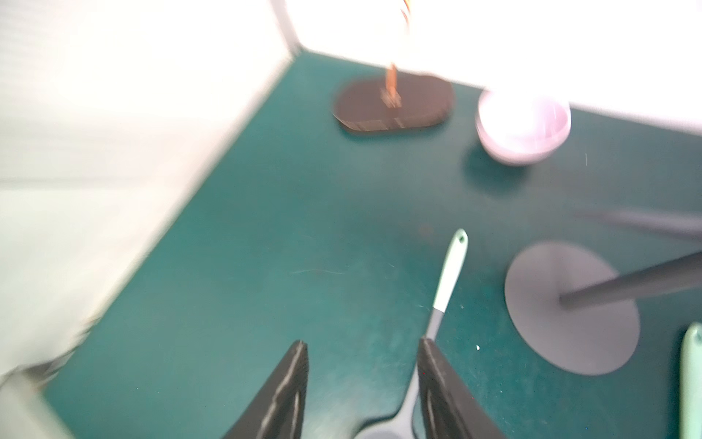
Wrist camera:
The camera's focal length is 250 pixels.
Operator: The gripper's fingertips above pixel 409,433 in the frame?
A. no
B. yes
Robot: B.
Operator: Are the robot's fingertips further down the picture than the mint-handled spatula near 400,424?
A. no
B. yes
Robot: A.
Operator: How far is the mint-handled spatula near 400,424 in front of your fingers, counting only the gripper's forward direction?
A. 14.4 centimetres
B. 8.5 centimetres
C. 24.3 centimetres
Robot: B.
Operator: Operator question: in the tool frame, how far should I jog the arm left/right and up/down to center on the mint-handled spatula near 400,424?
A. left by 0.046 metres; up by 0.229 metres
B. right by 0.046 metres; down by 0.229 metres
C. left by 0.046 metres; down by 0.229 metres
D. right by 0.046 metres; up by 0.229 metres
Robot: B.
